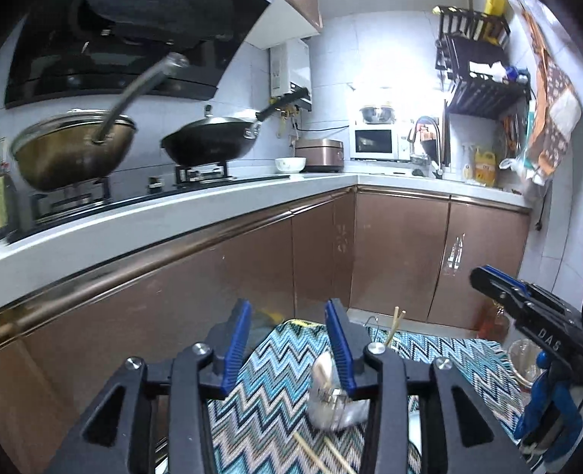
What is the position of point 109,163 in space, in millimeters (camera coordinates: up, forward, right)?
(155, 355, -374)

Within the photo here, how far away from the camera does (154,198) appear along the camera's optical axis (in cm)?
31.2

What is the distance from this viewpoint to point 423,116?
1.037 meters

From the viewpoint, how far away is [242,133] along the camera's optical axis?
58.4cm

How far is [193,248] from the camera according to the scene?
0.308 m

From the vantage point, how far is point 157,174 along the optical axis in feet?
2.513

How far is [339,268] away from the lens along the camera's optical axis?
3.103ft

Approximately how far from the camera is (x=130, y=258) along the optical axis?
0.221 metres

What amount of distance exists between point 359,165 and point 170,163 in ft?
3.928

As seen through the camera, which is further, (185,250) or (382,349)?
(185,250)

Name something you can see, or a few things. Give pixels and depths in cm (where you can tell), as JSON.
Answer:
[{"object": "black wok", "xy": [212, 140], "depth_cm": 55.8}, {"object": "brass wok", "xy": [72, 147]}, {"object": "blurred metal utensil holder", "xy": [334, 405], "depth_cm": 23.8}, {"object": "zigzag mat", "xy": [269, 397], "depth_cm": 33.8}, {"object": "bowl", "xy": [290, 164], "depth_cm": 124.6}, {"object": "white counter", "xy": [178, 215], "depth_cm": 27.3}]

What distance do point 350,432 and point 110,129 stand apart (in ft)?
2.068

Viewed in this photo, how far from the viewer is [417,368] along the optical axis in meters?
0.070

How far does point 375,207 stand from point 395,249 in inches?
8.49

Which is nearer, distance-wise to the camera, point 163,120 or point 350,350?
point 350,350

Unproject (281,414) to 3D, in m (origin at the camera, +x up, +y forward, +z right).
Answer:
(-0.293, 0.304, -0.015)

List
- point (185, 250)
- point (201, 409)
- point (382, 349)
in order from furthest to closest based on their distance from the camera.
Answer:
point (185, 250)
point (382, 349)
point (201, 409)

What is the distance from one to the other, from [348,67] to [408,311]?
165.4 centimetres
